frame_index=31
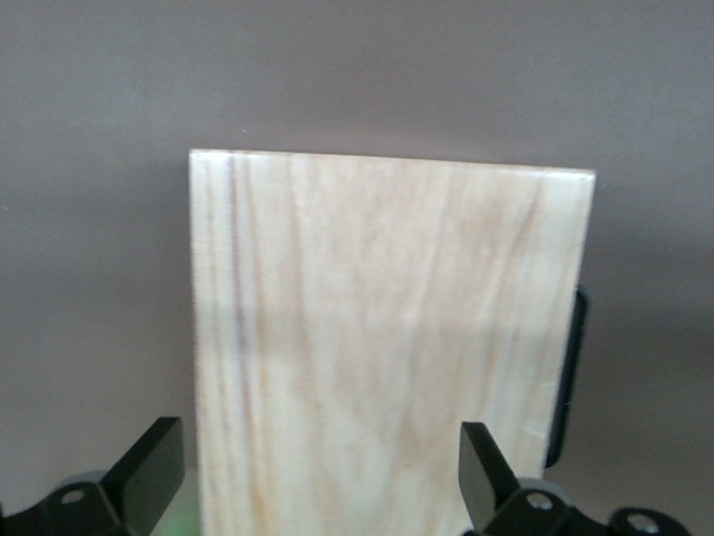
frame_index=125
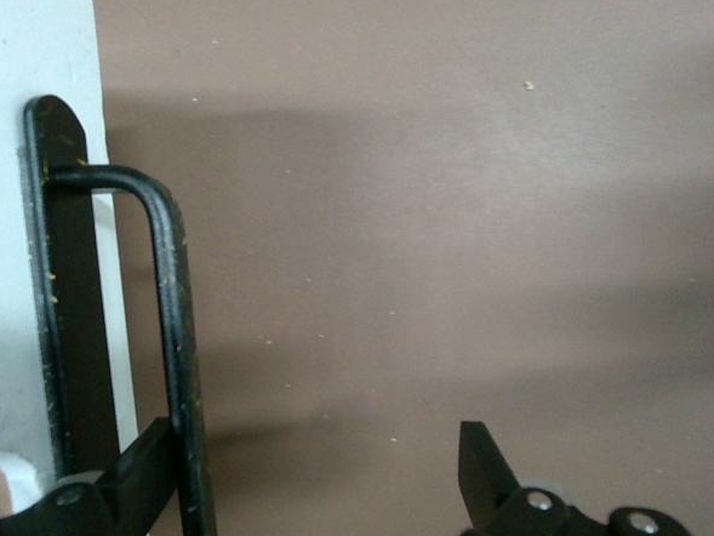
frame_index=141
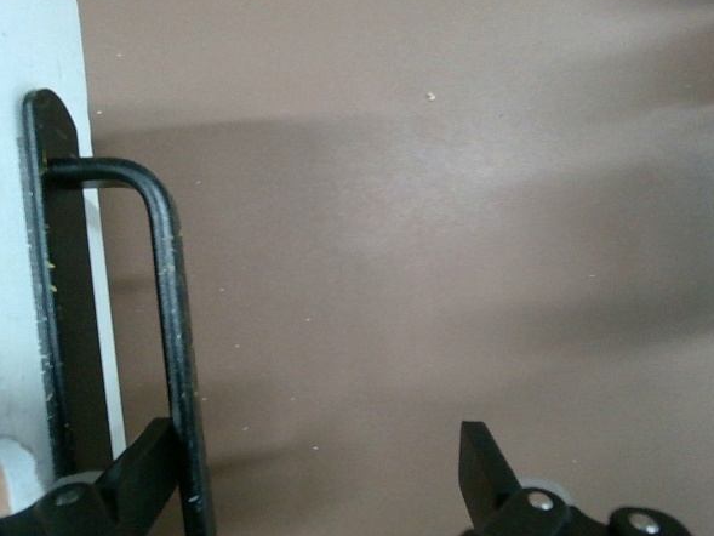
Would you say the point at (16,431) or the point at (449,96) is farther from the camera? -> the point at (449,96)
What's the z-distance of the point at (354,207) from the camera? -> 30.1cm
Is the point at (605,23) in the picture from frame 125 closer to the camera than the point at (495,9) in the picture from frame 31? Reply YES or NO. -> YES
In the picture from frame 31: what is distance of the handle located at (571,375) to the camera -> 54.8cm
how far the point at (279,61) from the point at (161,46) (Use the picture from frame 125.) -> 7.2cm
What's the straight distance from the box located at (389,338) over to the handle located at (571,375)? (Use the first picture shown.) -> 32.7cm
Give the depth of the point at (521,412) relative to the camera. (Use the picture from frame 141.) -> 31.2cm
